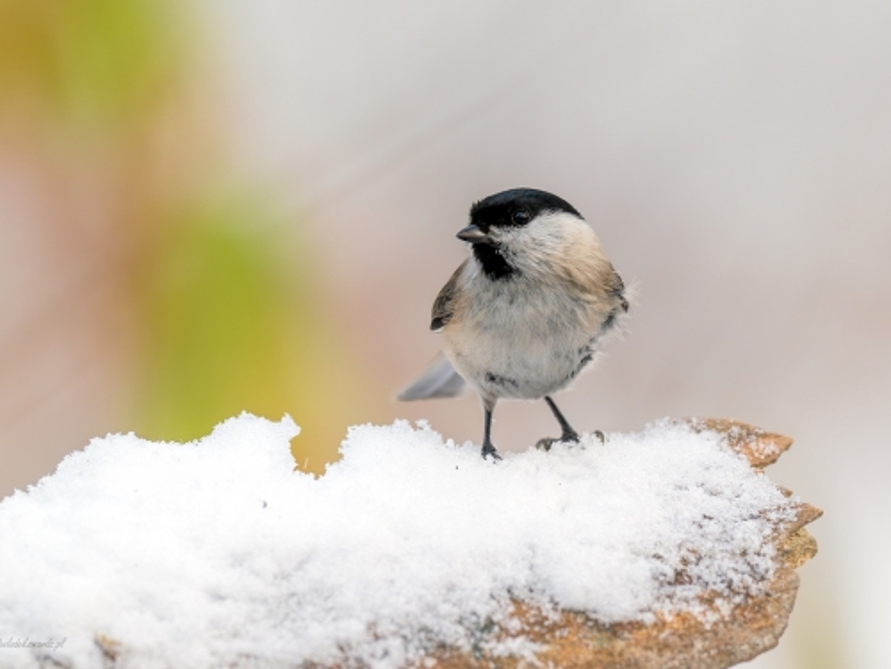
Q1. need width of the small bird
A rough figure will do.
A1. ~2 inches

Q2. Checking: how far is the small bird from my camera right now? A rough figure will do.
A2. ~15 inches

